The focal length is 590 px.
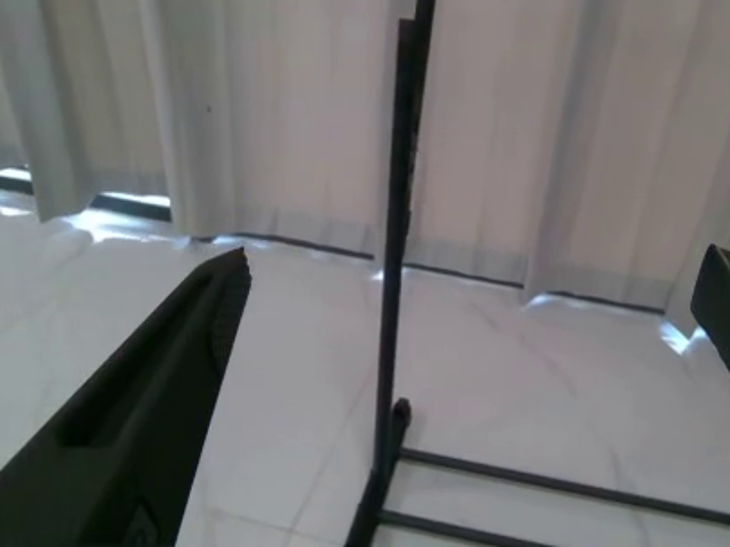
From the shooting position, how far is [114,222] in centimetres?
176.9

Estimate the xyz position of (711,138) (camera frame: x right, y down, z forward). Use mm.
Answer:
(814, -319, 1297)

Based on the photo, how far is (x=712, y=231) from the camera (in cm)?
135.0

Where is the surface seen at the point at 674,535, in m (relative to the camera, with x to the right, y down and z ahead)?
(0.523, 0.444, 0.926)

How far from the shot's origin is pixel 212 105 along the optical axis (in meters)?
1.571

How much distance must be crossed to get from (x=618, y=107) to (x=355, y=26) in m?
0.650

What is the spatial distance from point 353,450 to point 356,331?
38.7 cm

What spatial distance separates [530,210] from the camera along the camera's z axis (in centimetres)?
149.1

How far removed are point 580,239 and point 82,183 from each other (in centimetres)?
141.4

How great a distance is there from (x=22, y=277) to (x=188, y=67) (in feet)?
2.143

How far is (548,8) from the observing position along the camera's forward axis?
1.258m

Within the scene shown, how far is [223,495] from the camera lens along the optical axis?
0.980 meters

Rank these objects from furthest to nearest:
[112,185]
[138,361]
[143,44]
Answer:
[112,185], [143,44], [138,361]

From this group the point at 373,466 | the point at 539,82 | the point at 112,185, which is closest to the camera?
the point at 373,466

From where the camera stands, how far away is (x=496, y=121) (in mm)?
1433

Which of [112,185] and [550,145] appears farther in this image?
[112,185]

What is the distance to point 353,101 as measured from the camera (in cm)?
148.6

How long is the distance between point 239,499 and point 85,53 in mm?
1245

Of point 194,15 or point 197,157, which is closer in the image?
point 194,15

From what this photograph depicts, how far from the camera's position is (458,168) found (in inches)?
60.27

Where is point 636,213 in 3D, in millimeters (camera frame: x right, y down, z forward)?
(703, -154, 1445)

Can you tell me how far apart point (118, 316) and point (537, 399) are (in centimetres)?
95.9

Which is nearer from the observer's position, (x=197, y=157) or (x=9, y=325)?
(x=9, y=325)
